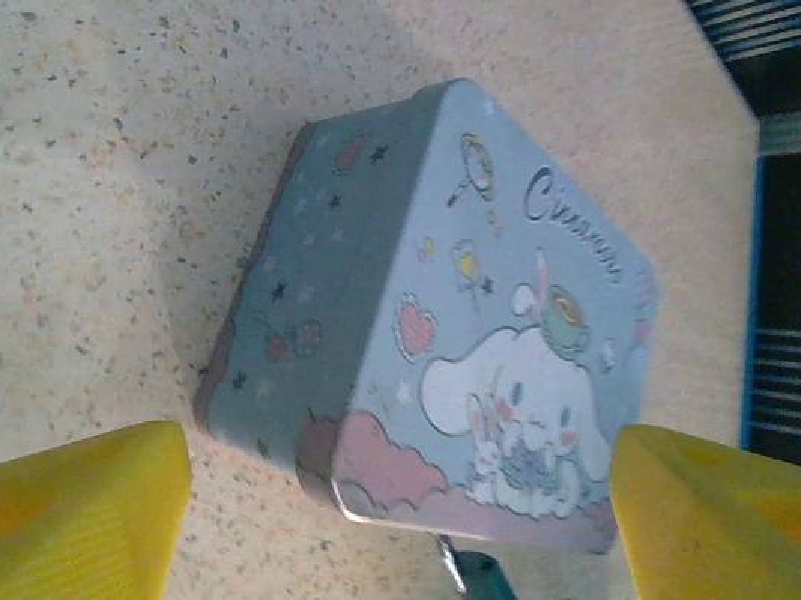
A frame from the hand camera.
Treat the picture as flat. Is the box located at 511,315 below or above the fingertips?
above

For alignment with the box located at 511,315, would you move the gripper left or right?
right

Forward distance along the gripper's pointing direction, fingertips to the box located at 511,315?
3.7 in

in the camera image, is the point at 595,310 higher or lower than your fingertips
higher

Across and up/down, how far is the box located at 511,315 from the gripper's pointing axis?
right by 1.5 in, down by 1.5 in

